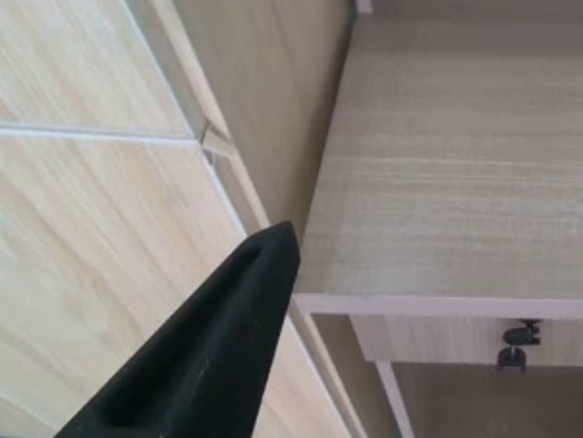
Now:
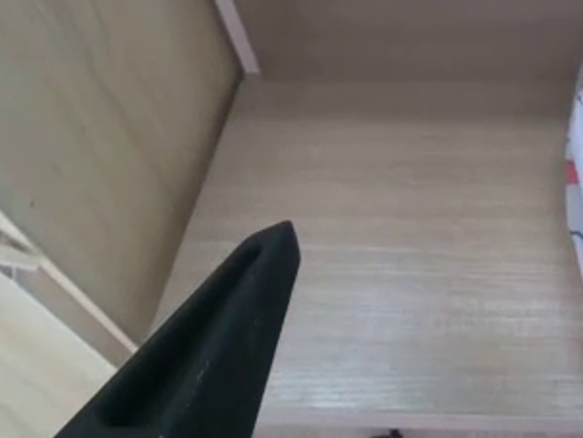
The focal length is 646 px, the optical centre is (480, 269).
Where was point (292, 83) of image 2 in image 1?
[404, 23]
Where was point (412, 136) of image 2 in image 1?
[523, 68]
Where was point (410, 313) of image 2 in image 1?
[544, 217]
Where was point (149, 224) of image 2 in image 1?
[295, 139]
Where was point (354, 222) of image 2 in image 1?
[481, 141]
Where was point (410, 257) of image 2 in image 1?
[536, 170]
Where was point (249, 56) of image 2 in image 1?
out of view
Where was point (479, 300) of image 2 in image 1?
out of view
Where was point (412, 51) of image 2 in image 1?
out of view
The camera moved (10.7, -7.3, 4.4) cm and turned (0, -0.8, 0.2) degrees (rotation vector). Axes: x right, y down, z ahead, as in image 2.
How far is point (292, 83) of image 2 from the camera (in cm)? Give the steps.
In image 1: (404, 23)
Lens distortion: small
Corrected for the turn = (404, 23) rotated by (0, 0.8, -0.2) degrees = (412, 24)
Disparity in x = 412 - 292 = 120 px
Pixels from centre = 412 - 480 = -68 px
Depth = (focal length * move right - pixels from centre * move ahead) / disparity = (646 * 10.7 - (-68) * 4.4) / 120 = (6912.2 - (-299.2)) / 120 = 7211.4 / 120 = 60.1 cm
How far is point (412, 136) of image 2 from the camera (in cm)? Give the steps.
In image 1: (523, 68)
Lens distortion: small
Corrected for the turn = (523, 68) rotated by (0, 0.8, -0.2) degrees = (531, 68)
Disparity in x = 531 - 412 = 119 px
Pixels from centre = 531 - 480 = 51 px
Depth = (focal length * move right - pixels from centre * move ahead) / disparity = (646 * 10.7 - 51 * 4.4) / 119 = (6912.2 - 224.4) / 119 = 6687.8 / 119 = 56.2 cm
